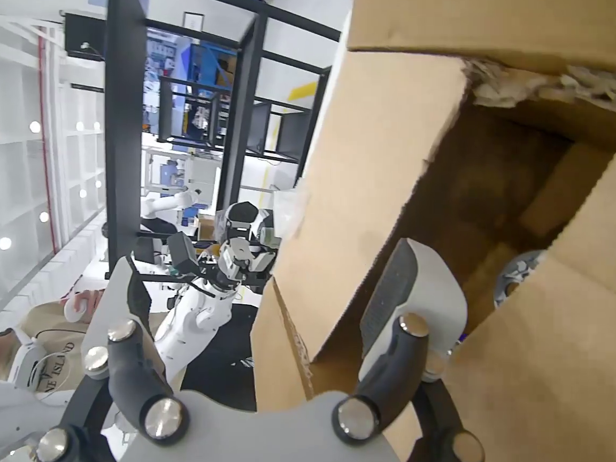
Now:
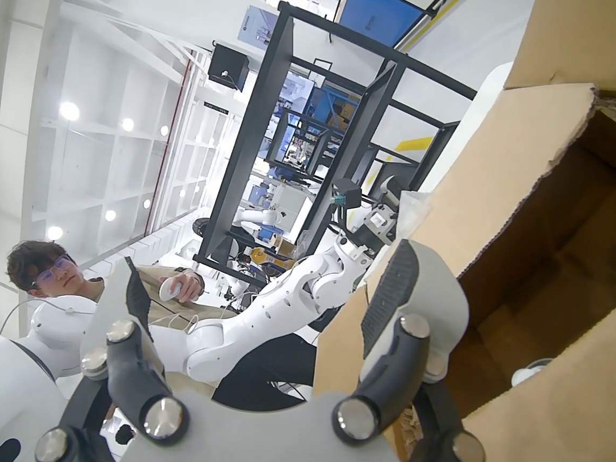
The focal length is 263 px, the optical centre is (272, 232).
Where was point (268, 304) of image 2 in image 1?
[189, 305]
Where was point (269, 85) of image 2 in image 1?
[126, 58]
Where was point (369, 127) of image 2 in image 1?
[249, 85]
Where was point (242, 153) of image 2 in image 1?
[118, 141]
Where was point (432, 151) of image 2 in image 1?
[317, 98]
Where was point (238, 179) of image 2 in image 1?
[127, 171]
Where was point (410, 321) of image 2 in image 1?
on the gripper
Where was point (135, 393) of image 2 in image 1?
on the gripper
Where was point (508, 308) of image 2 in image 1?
hidden
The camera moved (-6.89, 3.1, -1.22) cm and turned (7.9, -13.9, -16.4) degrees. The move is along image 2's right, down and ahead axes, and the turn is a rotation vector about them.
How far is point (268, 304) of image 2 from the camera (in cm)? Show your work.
Same point in image 1: (189, 305)
Lens distortion: small
Corrected for the turn = (189, 305) rotated by (-7.9, 13.9, 16.4) degrees = (231, 323)
Parallax in x = 231 - 268 = -37 px
Pixels from centre = 231 - 272 = -41 px
Depth = (focal length · move right - pixels from centre · move ahead) / parallax = (263 · (-6.89) - (-41) · (-1.22)) / (-37) = (-1812.07 - 50.02) / (-37) = -1862.09 / (-37) = 50.3 cm
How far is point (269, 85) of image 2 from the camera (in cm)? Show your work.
Same point in image 1: (126, 58)
Lens distortion: too large to triangulate
Depth by eye ≈ 78.8 cm
